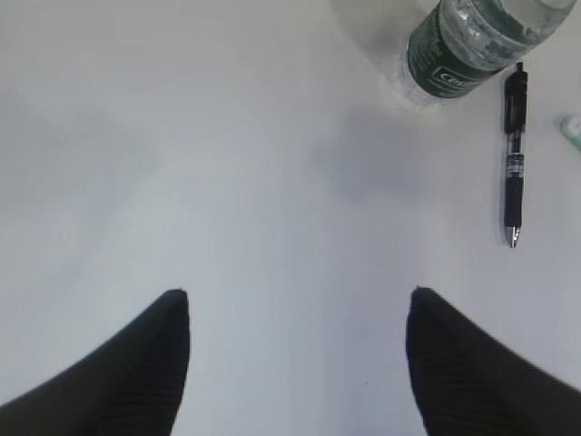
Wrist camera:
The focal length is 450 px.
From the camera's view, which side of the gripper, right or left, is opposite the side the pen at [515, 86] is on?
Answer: left
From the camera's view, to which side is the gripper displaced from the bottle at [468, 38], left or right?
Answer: left
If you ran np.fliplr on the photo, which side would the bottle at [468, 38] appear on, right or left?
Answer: left
